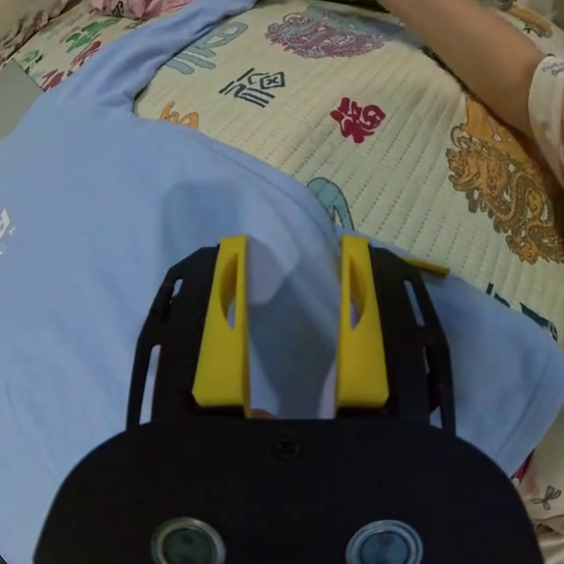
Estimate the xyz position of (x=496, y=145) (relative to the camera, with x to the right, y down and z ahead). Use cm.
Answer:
(23.6, -13.8, 22.0)

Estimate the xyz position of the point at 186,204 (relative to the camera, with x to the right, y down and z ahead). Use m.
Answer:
(-0.080, -0.062, 0.216)

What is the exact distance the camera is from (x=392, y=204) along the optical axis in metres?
0.212

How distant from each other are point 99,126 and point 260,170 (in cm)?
24.0

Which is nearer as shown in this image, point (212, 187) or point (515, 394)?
point (515, 394)

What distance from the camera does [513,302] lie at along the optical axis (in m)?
0.179

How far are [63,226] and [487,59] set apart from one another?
48.8 cm

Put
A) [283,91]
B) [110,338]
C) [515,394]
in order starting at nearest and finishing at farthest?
[515,394] → [110,338] → [283,91]

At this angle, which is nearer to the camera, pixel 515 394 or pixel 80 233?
pixel 515 394

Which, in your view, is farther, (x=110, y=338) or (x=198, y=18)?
(x=198, y=18)

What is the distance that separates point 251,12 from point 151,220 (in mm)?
450

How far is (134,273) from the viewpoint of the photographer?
20.8 cm

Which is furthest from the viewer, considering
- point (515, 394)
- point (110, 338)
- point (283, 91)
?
point (283, 91)

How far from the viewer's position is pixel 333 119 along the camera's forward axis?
0.796ft

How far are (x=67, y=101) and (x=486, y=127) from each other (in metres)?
0.601

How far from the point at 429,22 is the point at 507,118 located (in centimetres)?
15.1

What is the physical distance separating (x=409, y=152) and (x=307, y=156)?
0.326 feet

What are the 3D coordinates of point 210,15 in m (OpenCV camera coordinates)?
(-0.133, -0.448, 0.321)

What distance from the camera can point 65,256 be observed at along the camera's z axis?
8.68 inches

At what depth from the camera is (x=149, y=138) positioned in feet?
0.820

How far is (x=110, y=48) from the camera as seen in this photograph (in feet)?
0.972

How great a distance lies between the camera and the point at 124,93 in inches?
11.16

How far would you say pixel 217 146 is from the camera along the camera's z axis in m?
0.238
